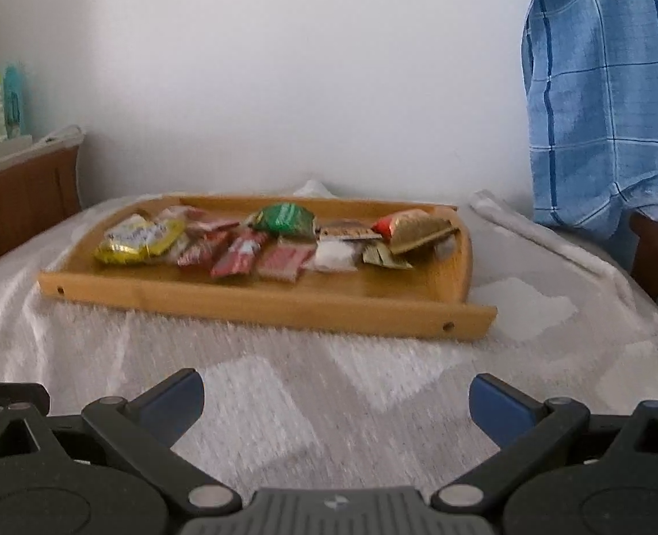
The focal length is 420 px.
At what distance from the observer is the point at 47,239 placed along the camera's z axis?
519 millimetres

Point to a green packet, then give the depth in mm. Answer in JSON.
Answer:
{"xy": [284, 219], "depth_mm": 423}

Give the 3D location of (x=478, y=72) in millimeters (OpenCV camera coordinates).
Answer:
(228, -301, 585)

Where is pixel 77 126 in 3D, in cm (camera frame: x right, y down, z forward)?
(-51.0, -28.6, 73.2)

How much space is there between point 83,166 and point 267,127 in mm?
414

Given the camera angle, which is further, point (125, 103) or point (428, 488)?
point (125, 103)

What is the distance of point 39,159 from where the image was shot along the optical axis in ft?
1.968

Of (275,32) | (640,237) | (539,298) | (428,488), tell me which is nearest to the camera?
(428,488)

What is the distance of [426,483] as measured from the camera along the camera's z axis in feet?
0.600

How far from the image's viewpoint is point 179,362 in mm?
264

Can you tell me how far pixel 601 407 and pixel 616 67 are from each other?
478 mm

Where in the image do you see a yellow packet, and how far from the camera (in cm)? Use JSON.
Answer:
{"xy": [139, 241], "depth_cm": 36.8}

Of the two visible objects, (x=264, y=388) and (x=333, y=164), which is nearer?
(x=264, y=388)

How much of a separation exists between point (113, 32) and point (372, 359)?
0.763m

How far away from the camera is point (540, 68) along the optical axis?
51.4cm

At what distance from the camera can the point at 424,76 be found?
607mm

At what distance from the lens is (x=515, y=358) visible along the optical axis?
0.257 m

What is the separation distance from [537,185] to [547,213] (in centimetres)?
4.5

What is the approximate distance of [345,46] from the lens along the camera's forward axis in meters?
0.610

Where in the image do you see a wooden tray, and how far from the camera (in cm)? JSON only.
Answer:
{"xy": [251, 300], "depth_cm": 28.9}
